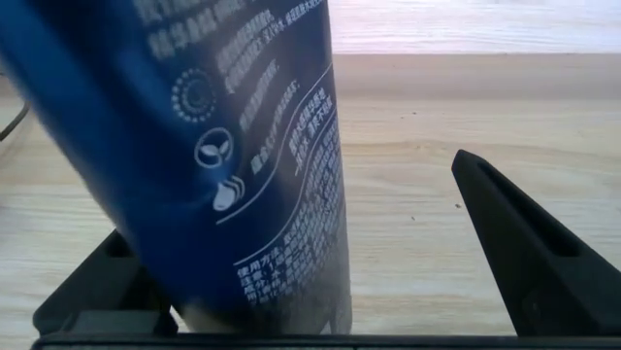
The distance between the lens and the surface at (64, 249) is 8 in.
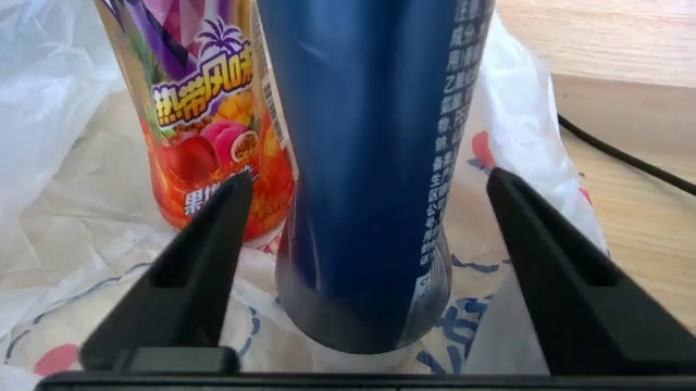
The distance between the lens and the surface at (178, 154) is 5 in.
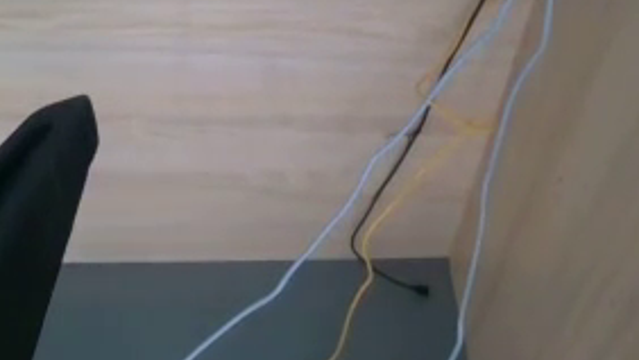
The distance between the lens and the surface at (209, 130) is 38 in.
